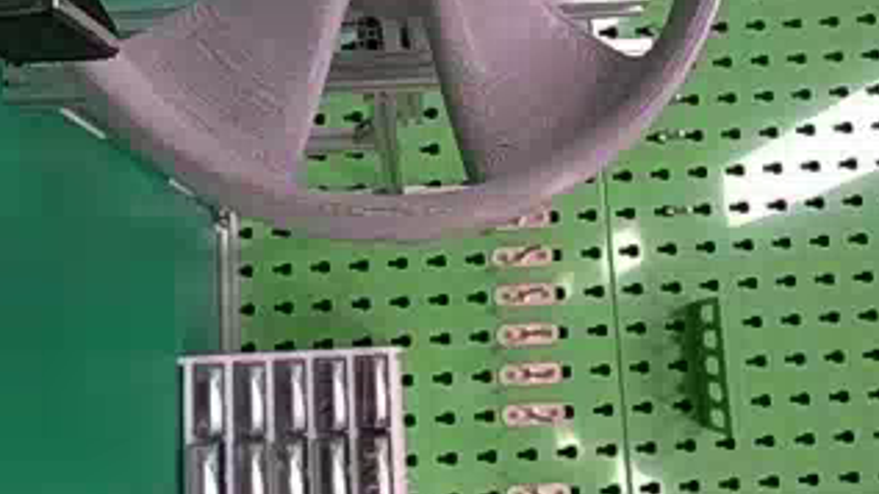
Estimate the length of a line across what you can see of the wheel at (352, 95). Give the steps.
Actual size ~ 22.0 cm
Edge pixels: (90, 95), (672, 95)
Size in the image = 672 - 90 = 582 px
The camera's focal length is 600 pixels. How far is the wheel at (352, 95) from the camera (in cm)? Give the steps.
Distance = focal length * actual size / size in the image = 600 * 22.0 / 582 = 22.7 cm
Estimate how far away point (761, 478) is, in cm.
73.9
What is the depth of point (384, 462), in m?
0.587
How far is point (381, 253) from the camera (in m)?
0.778
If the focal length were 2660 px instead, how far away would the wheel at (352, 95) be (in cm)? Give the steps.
Distance = focal length * actual size / size in the image = 2660 * 22.0 / 582 = 100.5 cm
